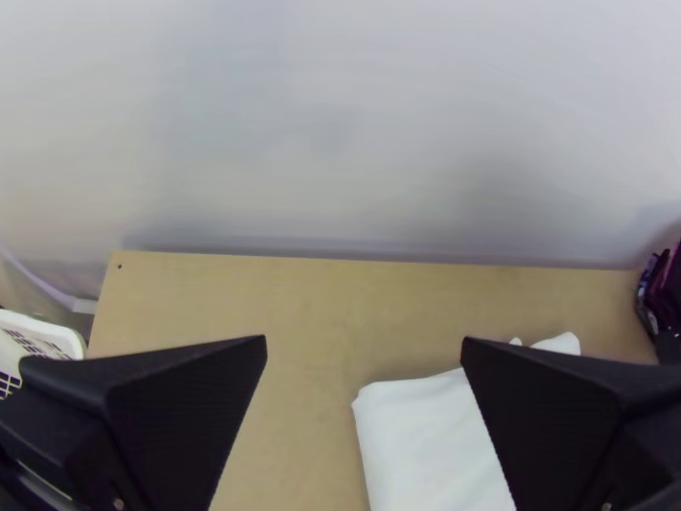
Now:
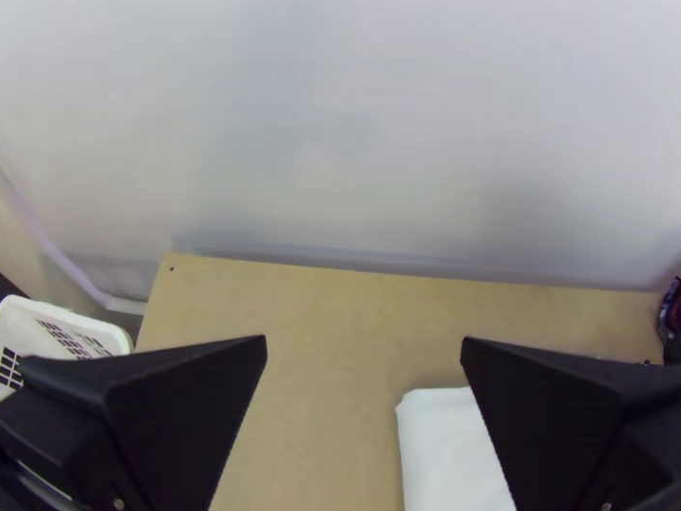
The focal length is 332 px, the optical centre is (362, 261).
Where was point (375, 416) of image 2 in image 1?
[331, 413]
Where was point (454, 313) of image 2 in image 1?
[413, 300]
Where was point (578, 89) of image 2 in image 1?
[540, 51]
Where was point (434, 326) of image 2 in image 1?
[392, 314]
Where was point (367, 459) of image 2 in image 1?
[326, 460]
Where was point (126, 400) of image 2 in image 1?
on the gripper
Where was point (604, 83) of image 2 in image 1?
[569, 45]
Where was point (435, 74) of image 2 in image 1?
[376, 39]
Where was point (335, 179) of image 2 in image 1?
[277, 161]
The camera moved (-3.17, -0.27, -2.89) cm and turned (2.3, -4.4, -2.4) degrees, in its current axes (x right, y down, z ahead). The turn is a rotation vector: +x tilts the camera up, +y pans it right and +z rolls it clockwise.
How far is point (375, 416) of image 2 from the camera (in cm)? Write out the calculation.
Same point in image 1: (331, 413)
Lens distortion: too large to triangulate
Depth ~ 36.5 cm
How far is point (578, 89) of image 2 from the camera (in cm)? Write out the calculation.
Same point in image 1: (540, 51)
Lens distortion: too large to triangulate
Depth ~ 26.2 cm
